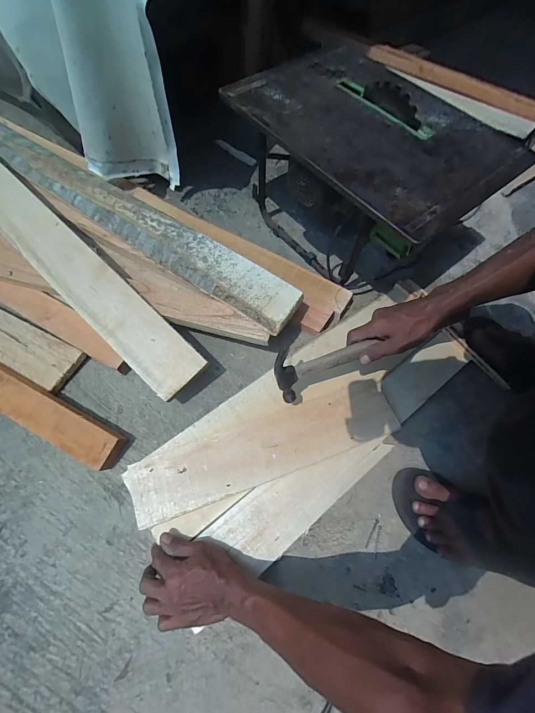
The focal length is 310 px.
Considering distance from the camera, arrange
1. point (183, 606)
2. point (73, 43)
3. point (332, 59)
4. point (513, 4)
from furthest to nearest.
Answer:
point (513, 4) > point (332, 59) > point (73, 43) > point (183, 606)

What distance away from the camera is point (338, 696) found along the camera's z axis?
278 mm

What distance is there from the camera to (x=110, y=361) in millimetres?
593

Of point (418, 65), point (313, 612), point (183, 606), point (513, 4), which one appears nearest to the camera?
point (313, 612)

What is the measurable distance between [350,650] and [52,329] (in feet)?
2.24

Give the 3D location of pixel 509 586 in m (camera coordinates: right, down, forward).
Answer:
(0.363, 0.346, 0.456)

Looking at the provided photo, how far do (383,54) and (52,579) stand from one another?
1419mm

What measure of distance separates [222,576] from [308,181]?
62.5 cm

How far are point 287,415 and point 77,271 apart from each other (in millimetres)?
476

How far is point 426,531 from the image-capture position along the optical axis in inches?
18.96

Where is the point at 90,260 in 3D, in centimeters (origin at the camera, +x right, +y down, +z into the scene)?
(-33.3, -18.0, 60.4)

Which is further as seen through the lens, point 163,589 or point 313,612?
point 163,589

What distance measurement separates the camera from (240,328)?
0.57 meters

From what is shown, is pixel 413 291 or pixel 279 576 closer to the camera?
pixel 279 576

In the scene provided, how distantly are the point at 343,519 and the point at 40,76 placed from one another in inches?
40.17

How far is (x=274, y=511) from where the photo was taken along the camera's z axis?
1.620ft

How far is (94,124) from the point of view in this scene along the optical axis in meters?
0.66

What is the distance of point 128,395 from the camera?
597 millimetres

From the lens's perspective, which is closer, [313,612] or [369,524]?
[313,612]

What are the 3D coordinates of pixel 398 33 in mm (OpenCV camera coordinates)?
(386, -948, 937)

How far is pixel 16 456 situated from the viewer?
54.5cm

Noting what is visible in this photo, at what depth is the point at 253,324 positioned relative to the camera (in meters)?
0.57

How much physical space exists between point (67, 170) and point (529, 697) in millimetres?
1034
